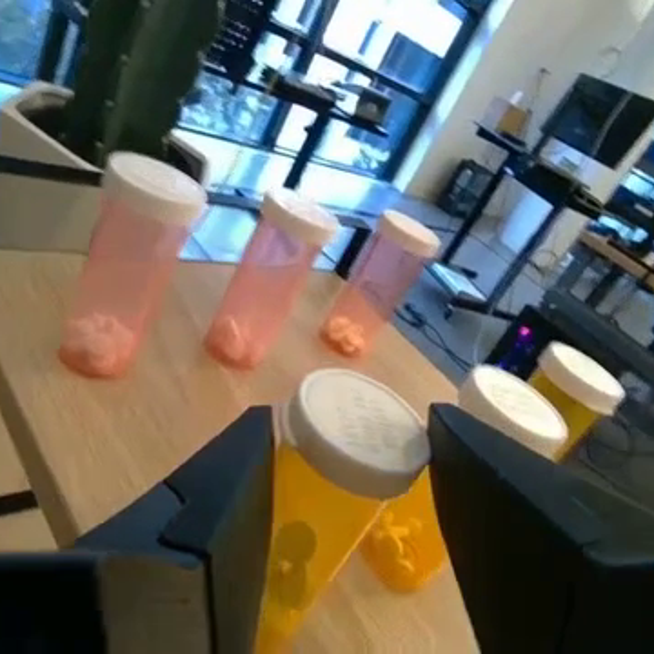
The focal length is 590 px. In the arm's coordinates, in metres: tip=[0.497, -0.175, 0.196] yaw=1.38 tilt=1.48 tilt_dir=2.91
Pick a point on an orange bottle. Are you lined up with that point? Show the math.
Orange bottle: at (320, 518)
Going straight down, the gripper lands at: (360, 427)
Error right in the image ≈ -0.002 m
Error up in the image ≈ -0.012 m
Image right, in the arm's axes = (cos(yaw), sin(yaw)) = (cos(1.38), sin(1.38)) = (0.190, 0.982)
Image up, in the arm's axes = (-sin(yaw), cos(yaw)) = (-0.982, 0.190)
Move = error right × image right + error up × image up = -0.002 × (0.190, 0.982) + (-0.012) × (-0.982, 0.190) = (0.011, -0.004) m
Goal = tip + move = (0.497, -0.175) + (0.011, -0.004) = (0.508, -0.179) m
Distance to move = √(0.011² + (-0.004)²) = 0.012 m
Lined up (within 0.02 m)? 0.012 < 0.02, so yes
